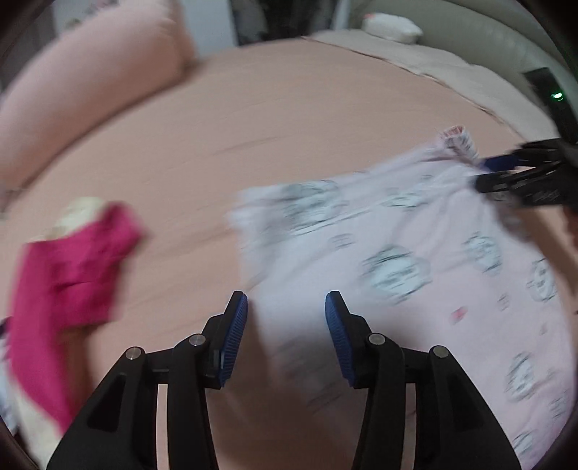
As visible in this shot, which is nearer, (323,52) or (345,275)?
(345,275)

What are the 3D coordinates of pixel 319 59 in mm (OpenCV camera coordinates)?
(100, -521, 490)

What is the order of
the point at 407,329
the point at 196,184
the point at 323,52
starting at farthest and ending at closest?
1. the point at 323,52
2. the point at 196,184
3. the point at 407,329

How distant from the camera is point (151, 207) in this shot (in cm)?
20.1

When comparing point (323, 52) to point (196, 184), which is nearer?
point (196, 184)

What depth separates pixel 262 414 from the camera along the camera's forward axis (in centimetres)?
10.2

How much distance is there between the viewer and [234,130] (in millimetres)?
265

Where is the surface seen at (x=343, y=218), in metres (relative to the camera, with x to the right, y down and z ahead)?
(0.045, -0.016, 0.170)

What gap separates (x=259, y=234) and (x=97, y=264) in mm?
150

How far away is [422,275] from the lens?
138 mm

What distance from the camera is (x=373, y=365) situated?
0.231 ft

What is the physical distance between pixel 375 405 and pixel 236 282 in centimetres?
12.0

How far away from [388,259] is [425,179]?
4.17 inches

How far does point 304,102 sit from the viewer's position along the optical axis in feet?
0.984

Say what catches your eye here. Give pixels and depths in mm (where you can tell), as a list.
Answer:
- large pink pillow [94, 83]
- pale pink garment [415, 260]: 144 mm
- white plush [392, 25]
- peach bed sheet [252, 137]: 249 mm
- magenta garment [68, 275]

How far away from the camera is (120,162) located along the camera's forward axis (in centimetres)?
27.0

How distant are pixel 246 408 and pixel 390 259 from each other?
0.451ft

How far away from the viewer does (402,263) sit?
0.474ft
